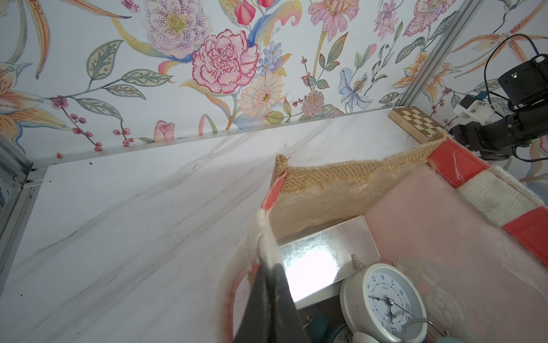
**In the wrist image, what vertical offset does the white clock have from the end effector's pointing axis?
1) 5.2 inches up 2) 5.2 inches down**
2

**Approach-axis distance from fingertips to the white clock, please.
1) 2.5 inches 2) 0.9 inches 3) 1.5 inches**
1

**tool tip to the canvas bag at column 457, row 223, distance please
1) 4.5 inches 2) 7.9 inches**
2

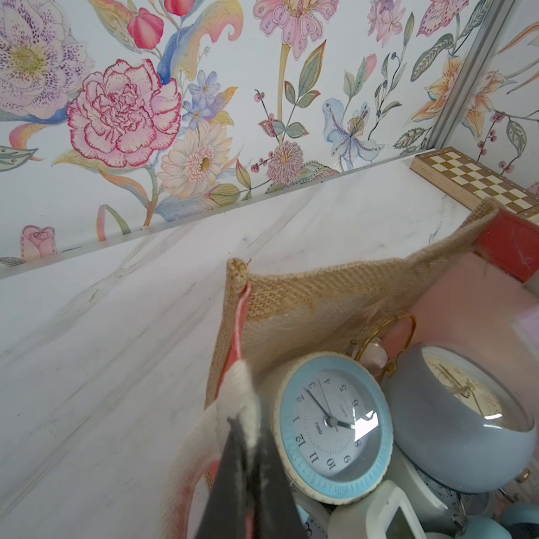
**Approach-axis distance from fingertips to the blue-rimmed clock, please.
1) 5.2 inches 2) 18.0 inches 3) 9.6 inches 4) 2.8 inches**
4

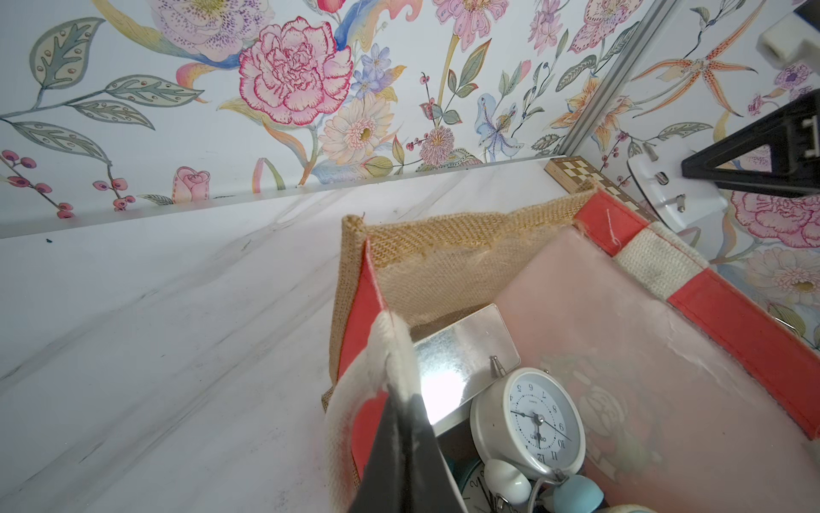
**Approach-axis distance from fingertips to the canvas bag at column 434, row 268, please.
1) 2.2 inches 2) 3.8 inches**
2

